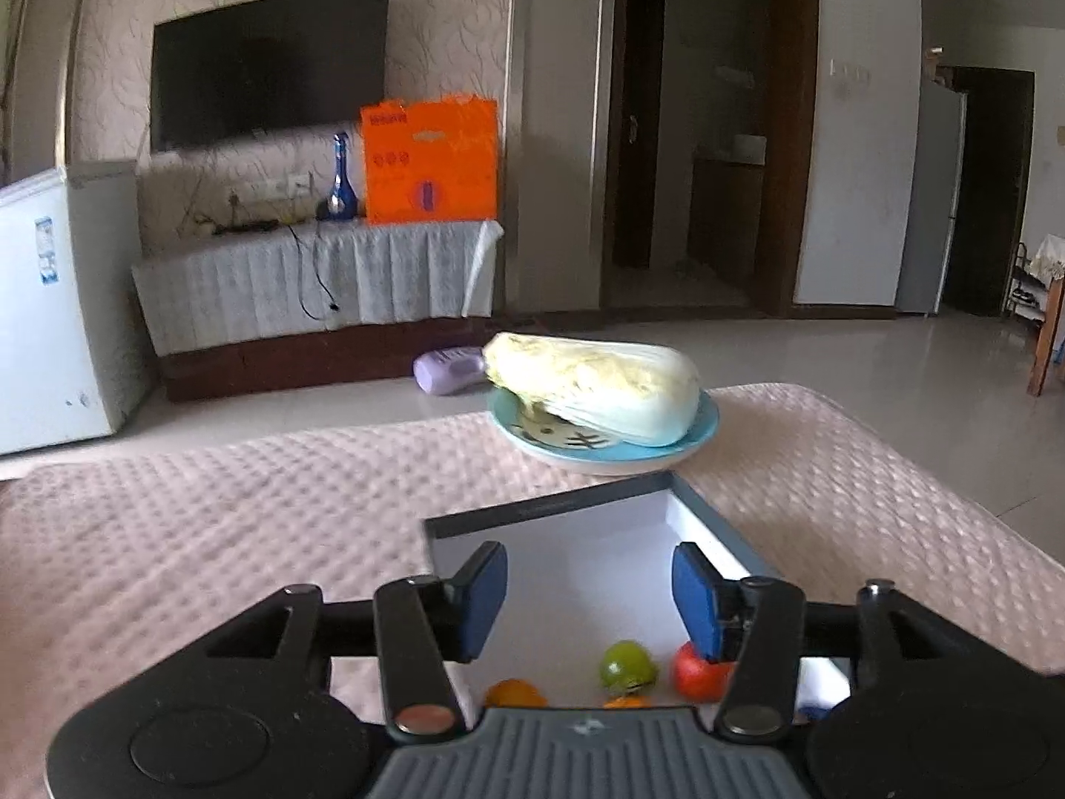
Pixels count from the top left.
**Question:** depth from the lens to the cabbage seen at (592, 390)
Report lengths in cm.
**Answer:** 45.4 cm.

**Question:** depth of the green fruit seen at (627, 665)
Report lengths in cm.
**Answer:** 24.8 cm.

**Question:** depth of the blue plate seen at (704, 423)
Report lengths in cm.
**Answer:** 47.4 cm.

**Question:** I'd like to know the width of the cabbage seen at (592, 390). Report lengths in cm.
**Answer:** 7.5 cm.

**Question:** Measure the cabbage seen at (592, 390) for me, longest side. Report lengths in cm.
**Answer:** 19.4 cm.

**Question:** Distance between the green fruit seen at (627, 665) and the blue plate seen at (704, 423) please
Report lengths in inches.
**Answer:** 10.5 in.

